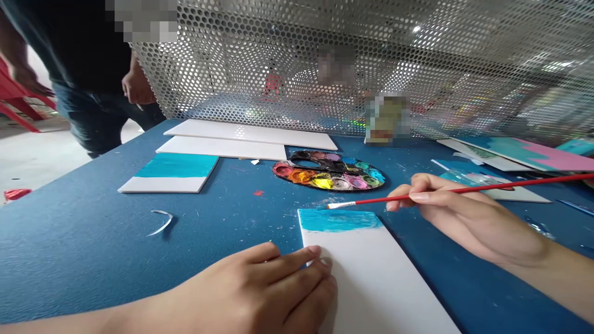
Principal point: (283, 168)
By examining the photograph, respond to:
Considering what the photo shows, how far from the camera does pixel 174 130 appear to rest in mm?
345

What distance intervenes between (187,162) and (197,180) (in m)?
0.062

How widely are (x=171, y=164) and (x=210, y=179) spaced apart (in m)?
0.077

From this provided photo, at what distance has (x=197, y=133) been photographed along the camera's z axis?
35.0cm

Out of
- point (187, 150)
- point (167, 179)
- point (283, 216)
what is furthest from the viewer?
point (187, 150)

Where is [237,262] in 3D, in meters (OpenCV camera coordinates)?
(-0.031, 0.085, 0.102)

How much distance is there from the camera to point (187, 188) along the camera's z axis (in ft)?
0.679

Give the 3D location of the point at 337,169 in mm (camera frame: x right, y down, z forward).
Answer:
(108, 2, 296)

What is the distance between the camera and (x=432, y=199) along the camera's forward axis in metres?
0.141

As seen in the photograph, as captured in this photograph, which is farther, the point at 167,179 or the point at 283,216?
the point at 167,179

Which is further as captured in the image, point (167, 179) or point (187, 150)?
point (187, 150)

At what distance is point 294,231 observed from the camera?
177 millimetres

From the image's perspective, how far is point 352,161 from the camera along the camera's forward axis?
13.22 inches

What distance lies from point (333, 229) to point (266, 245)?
0.317 ft

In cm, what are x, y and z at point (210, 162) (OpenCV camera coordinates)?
(-12.9, -1.6, 26.7)

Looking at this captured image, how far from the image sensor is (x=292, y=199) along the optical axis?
22.1 centimetres

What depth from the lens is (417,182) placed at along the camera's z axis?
166 millimetres

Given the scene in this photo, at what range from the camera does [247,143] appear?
35.1cm

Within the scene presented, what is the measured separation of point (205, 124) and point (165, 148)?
0.535ft

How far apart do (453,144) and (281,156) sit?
1.992ft

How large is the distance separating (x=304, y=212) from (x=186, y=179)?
0.180m

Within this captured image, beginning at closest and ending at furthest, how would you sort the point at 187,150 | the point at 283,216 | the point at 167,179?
1. the point at 283,216
2. the point at 167,179
3. the point at 187,150
